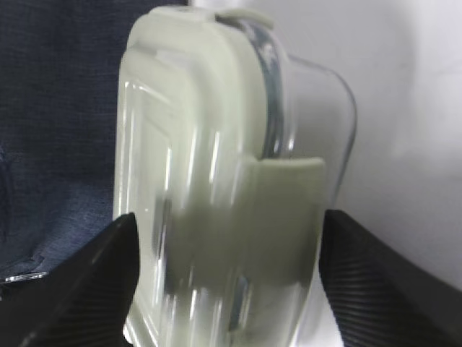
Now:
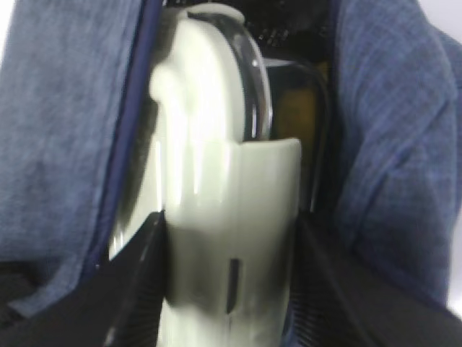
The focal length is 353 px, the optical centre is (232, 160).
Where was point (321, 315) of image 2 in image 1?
on the gripper
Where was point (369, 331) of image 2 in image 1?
on the gripper
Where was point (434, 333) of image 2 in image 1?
on the gripper
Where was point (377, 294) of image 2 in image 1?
on the gripper
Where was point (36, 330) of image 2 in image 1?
on the gripper
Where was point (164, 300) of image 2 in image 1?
on the gripper
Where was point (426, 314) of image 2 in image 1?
on the gripper
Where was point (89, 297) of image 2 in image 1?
on the gripper
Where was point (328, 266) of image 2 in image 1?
on the gripper
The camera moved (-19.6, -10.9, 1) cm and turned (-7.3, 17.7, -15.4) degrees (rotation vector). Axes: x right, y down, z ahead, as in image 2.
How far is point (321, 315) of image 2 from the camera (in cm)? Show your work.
Match in image 1: it moves with the camera, so can't triangulate
Depth by eye ≈ 8.2 cm
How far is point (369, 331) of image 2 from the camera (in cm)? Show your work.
Match in image 1: it moves with the camera, so can't triangulate
Depth by eye ≈ 5.8 cm
